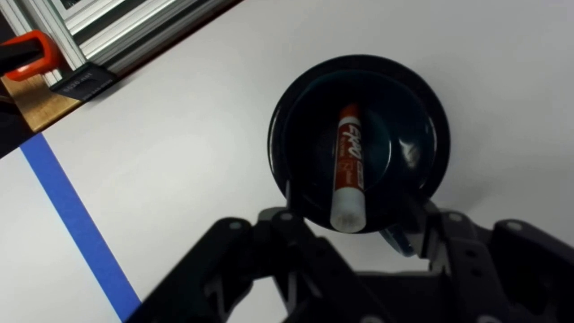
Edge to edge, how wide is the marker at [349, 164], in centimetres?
1.7 centimetres
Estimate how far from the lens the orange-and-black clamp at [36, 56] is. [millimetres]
249 millimetres
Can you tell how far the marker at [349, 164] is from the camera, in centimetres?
19.5 centimetres
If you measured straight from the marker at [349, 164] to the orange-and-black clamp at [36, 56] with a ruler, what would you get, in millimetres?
246 millimetres
